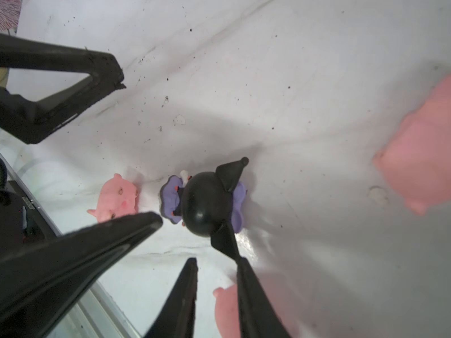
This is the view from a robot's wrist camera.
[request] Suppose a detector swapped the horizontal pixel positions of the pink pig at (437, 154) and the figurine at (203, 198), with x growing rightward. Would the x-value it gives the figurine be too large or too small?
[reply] too large
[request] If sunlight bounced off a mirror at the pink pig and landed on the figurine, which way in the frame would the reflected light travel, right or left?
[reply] left
